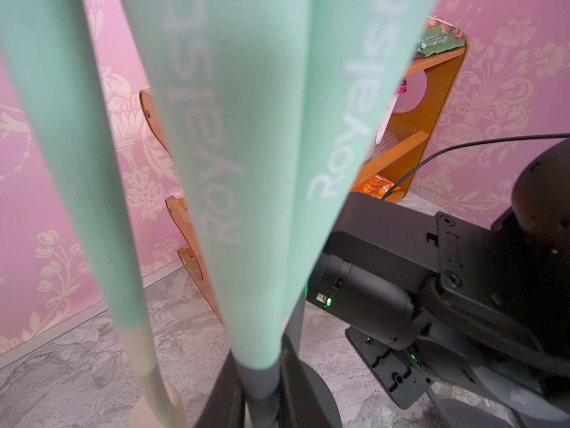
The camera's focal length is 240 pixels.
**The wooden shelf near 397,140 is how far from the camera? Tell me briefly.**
It's about 0.466 m away.

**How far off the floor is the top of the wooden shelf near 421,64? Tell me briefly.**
It reaches 0.291 m.

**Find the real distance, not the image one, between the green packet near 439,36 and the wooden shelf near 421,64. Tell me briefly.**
I'd say 0.067 m.

